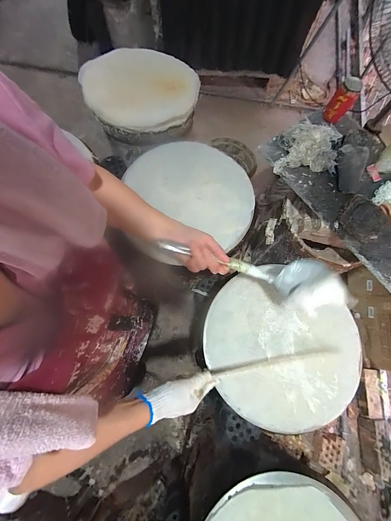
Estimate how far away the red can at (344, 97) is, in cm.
75.3
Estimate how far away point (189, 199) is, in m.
0.682
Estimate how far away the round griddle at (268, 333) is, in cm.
59.7
